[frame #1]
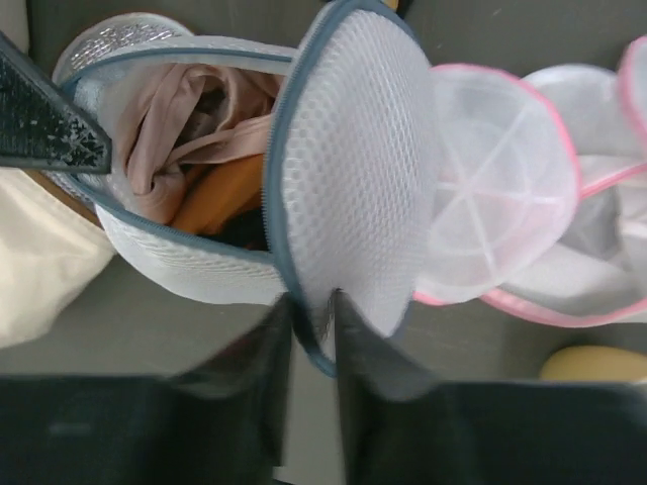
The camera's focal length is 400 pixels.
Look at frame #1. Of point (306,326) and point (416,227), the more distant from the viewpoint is point (416,227).
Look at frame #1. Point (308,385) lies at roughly 33.2 cm from the camera.
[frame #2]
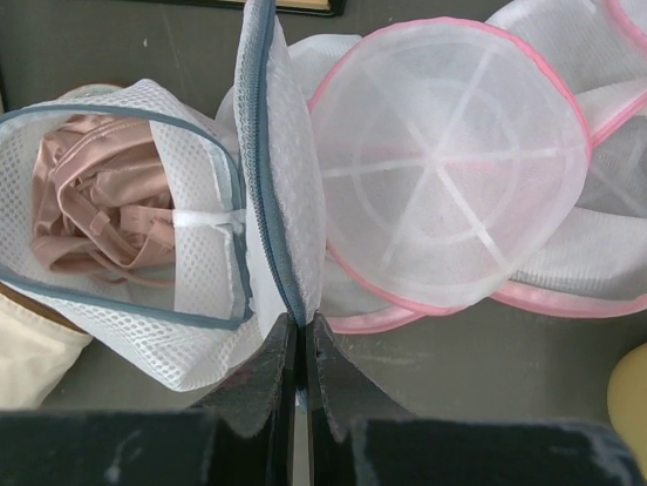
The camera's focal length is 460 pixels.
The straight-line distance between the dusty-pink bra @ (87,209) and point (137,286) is 5.4 cm.
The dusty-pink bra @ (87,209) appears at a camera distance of 26.7 cm.
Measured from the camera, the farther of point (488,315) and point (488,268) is point (488,315).
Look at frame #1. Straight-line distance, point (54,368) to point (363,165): 36.5 cm.
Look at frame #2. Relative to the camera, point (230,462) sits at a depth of 3.5 cm.
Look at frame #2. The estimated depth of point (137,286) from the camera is 28.1 cm.
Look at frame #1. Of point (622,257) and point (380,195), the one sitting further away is point (622,257).
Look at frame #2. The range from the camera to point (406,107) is 26.4 cm.
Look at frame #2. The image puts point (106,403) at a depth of 37.3 cm.
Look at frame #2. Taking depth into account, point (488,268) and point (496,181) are 4.6 cm apart.
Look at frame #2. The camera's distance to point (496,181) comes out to 24.7 cm.
